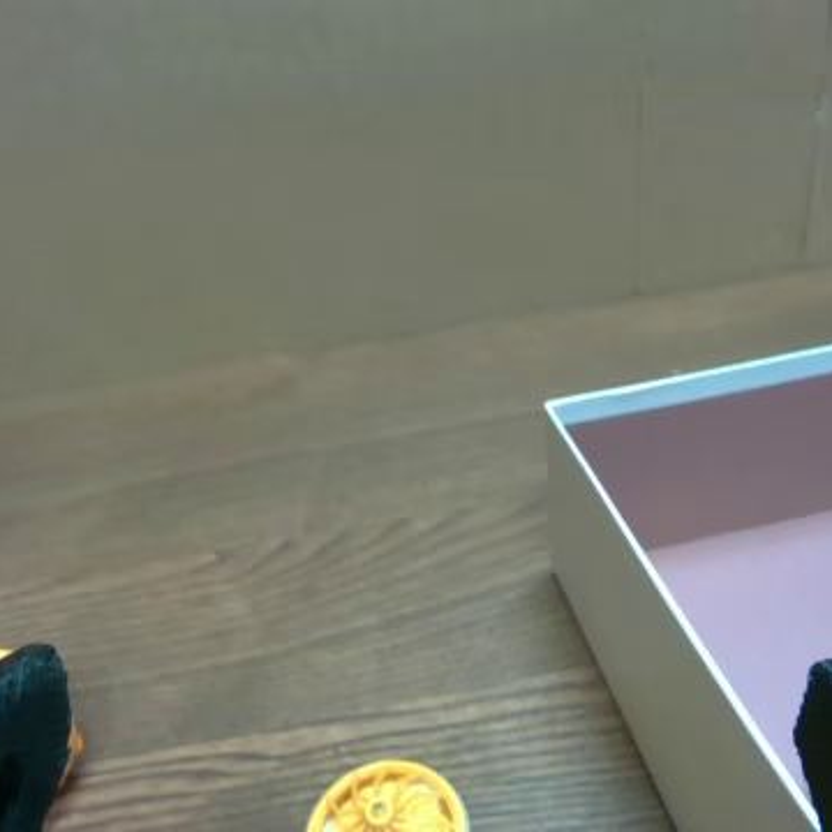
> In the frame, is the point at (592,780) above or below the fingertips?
below
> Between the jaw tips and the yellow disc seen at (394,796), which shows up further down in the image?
the yellow disc seen at (394,796)
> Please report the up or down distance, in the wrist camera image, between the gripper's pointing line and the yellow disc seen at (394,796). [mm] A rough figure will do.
142 mm down
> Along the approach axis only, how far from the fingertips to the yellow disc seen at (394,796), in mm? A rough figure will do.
91 mm
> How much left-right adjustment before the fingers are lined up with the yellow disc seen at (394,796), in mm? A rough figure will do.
14 mm to the left
